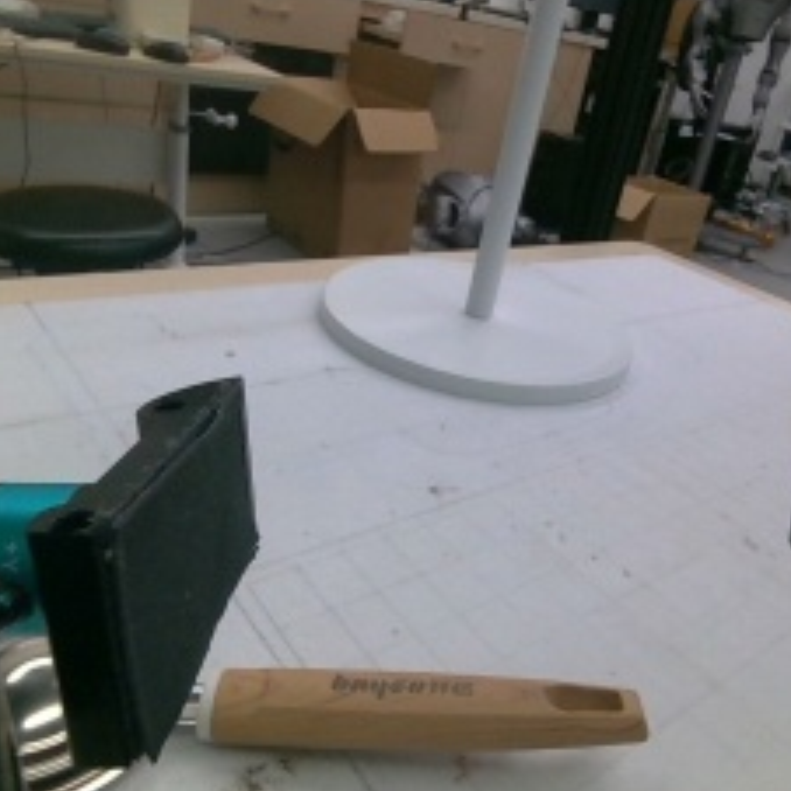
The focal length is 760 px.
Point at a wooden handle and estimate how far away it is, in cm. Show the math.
Pixel: (285, 708)
Edges: (215, 705), (642, 719)
Size in pixels = √((642 - 215)² + (719 - 705)²) = 427 px
Physical size ≈ 11.8 cm
Depth = focal length × physical size / size in pixels = 760 × 11.8 / 427 = 21.0 cm
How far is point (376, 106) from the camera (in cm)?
238.1
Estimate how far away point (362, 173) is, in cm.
233.3
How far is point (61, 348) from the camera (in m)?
0.395
